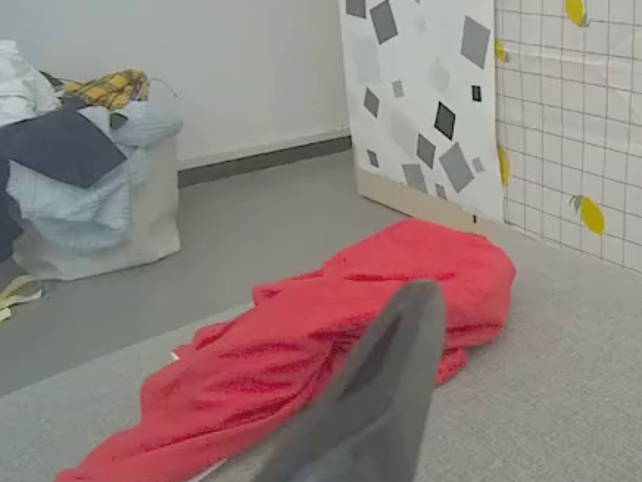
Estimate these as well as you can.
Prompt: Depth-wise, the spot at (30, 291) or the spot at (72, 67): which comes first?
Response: the spot at (30, 291)

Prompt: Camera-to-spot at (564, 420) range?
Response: approx. 0.37 m

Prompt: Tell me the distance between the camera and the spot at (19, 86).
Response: approx. 1.55 m

